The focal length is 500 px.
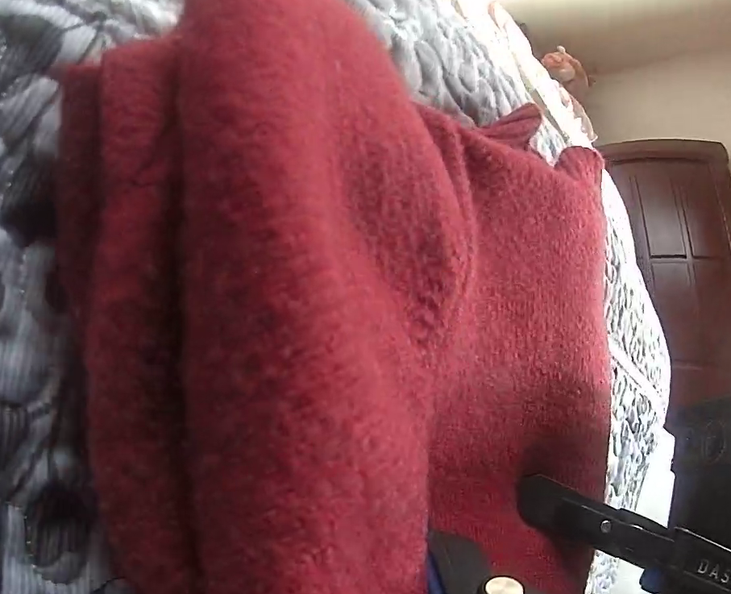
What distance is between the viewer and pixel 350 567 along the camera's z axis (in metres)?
0.066

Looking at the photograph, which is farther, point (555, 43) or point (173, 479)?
point (555, 43)

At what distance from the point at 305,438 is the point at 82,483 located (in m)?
0.063

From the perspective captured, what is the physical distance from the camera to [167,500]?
0.233ft

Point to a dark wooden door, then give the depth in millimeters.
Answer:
(692, 257), 1302 millimeters

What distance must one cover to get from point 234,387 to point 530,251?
128mm

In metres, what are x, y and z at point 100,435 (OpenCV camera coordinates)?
(-0.046, 0.023, 0.074)

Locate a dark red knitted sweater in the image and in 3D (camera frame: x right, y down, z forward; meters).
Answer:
[313, 321], at (-0.008, 0.004, 0.073)

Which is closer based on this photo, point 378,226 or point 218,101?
point 218,101

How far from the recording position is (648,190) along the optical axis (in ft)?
4.731

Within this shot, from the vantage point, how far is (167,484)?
72 millimetres

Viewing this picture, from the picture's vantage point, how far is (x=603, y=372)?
0.597 feet

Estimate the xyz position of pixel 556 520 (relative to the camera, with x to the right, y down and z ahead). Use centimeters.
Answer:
(6.8, 7.4, 14.9)

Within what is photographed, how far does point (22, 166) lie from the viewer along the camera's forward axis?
0.089 metres

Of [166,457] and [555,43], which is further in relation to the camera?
[555,43]

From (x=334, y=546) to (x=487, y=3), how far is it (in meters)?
1.267

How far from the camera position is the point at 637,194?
1.455 m

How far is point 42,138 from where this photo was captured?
0.302ft

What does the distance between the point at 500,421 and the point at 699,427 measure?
11.0 centimetres
